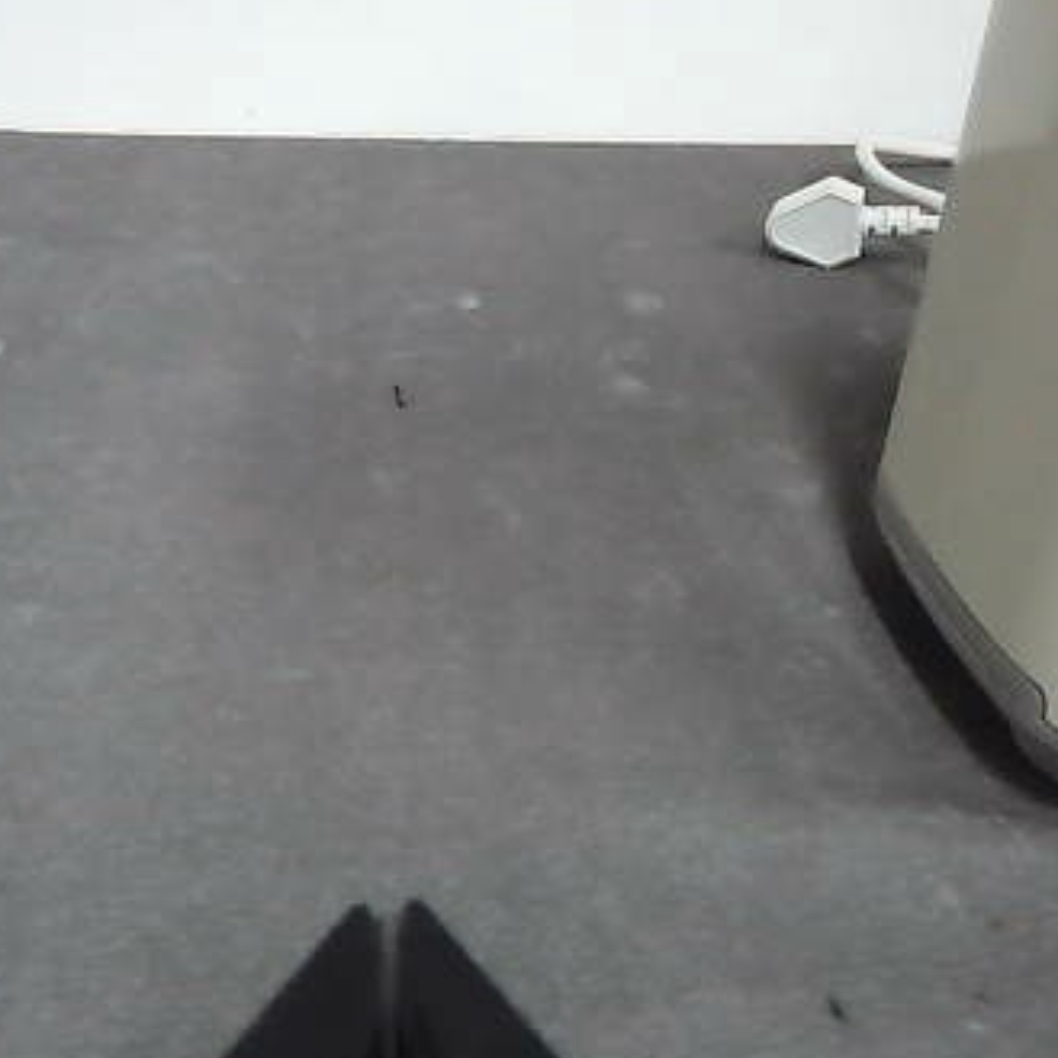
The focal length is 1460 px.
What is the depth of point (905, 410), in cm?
36.7
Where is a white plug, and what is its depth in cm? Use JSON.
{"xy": [821, 223], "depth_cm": 58.4}
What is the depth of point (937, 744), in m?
0.334
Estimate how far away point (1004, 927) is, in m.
0.288
